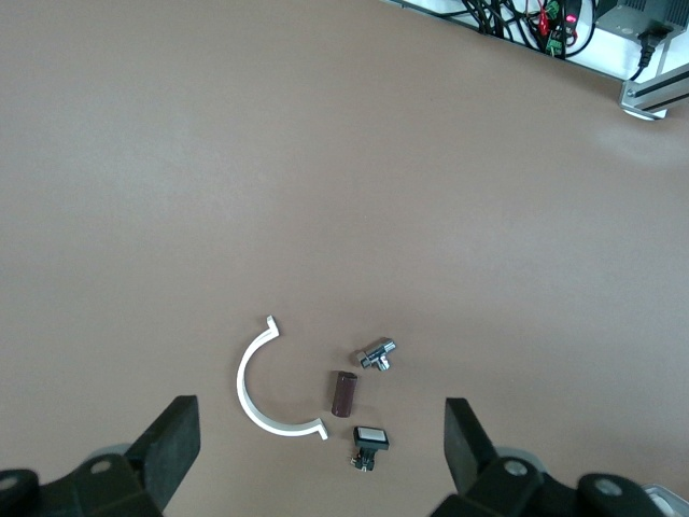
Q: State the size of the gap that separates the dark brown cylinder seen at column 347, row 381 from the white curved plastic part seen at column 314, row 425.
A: 2.1 centimeters.
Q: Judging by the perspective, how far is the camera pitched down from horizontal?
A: 82°.
